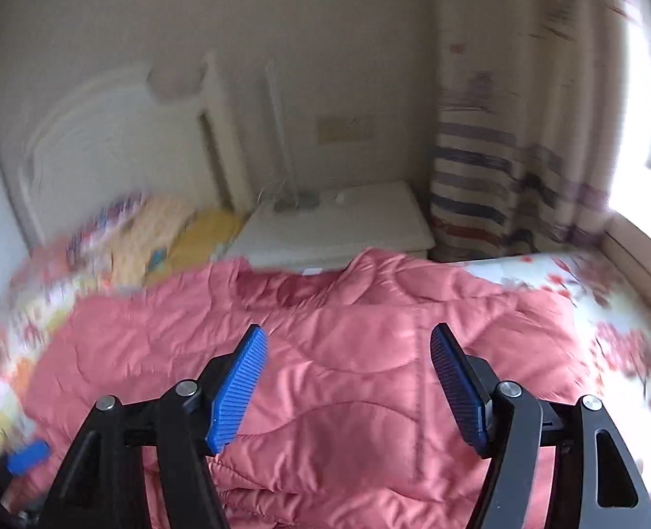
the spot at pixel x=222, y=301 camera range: 0.327 m.
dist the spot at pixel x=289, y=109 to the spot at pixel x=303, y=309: 0.878 m.
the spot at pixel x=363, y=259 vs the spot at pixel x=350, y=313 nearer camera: The spot at pixel x=350, y=313.
